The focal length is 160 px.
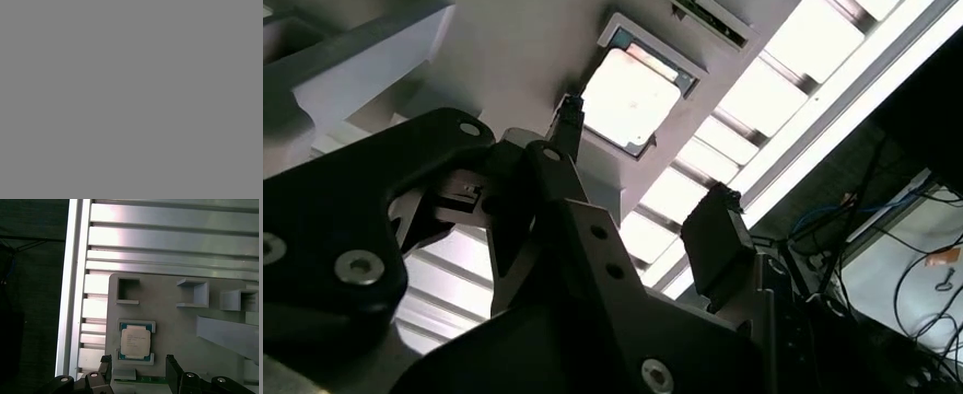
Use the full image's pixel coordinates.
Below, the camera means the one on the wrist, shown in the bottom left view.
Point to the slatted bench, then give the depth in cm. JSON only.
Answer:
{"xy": [162, 239], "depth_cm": 26.3}

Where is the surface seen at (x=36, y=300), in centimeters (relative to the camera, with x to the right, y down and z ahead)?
(-64.8, 1.2, 111.7)

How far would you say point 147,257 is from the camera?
0.864ft

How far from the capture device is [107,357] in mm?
142

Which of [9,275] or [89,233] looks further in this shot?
[9,275]

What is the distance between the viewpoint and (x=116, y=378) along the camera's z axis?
22.9 centimetres

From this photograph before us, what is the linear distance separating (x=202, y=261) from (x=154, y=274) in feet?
0.268

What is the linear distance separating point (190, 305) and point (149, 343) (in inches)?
3.15

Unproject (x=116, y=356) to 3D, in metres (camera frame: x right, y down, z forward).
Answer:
(-0.019, 0.086, 0.238)

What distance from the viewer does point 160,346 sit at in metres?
0.249

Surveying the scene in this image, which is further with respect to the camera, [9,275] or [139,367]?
[9,275]

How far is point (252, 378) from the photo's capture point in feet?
0.831

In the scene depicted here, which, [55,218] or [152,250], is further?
[55,218]

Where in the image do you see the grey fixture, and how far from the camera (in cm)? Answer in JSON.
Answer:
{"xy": [169, 321], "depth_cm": 25.1}

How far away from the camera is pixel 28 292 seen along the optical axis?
1.122 m

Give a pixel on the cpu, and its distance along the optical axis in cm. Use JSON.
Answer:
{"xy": [135, 341], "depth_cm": 23.6}

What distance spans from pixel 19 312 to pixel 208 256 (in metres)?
1.240

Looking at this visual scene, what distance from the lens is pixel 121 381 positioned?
0.228 meters

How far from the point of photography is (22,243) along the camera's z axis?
105.9 cm

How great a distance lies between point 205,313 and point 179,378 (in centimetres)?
16.8
